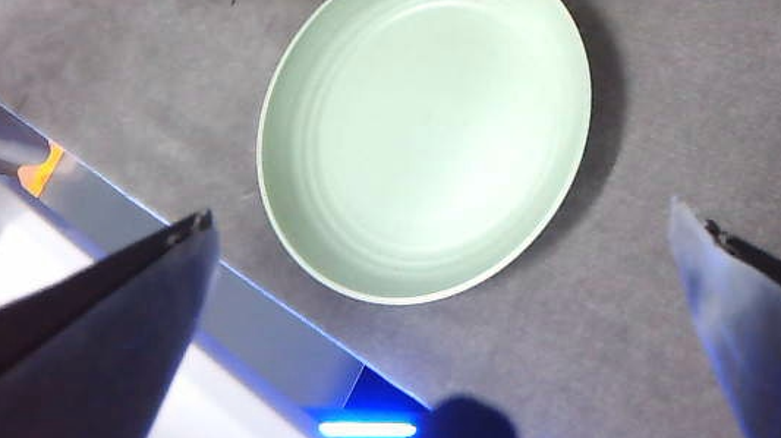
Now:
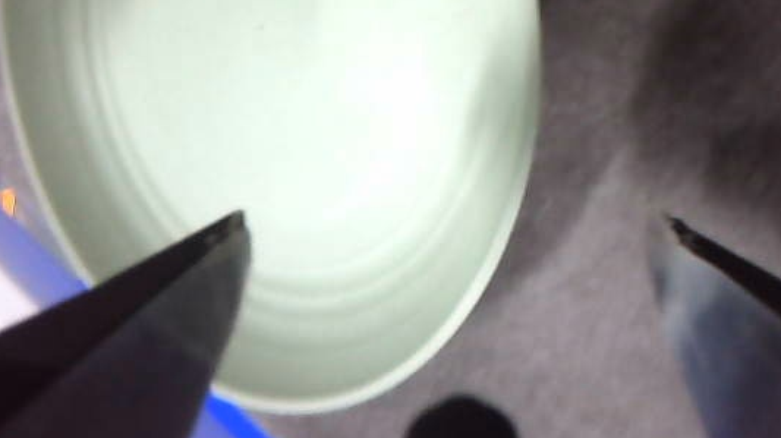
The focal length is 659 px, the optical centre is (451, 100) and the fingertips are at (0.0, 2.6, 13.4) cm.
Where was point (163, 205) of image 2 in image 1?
[333, 216]
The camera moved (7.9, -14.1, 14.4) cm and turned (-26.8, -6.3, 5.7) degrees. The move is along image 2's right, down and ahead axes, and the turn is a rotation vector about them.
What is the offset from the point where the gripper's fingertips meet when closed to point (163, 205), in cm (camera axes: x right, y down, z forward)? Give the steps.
In image 1: (333, 216)
Lens distortion: small
With the camera's turn undone = (333, 216) rotated by (26.8, 6.3, -5.7) degrees = (402, -91)
Shift in y = -91 - 205 = -296 px
Pixels from centre = -91 - 100 = -191 px
Depth = (focal length * move down - pixels from centre * move ahead) / shift = (659 * (-14.1) - (-191) * 14.4) / (-296) = (-9291.9 - (-2750.4)) / (-296) = -6541.5 / (-296) = 22.1 cm
Right of the camera = (x - centre x) * depth / focal length = (163 - 451) * 22.1 / 659 = -9.7 cm
Down from the camera = (y - centre y) * depth / focal length = (205 - 100) * 22.1 / 659 = 3.5 cm
Offset = (right, down, depth) - fingertips = (-9.7, 3.5, 22.1) - (0.0, 2.6, 13.4) = (-9.7, 0.9, 8.7) cm
Would closing now pinch that exact spot? no
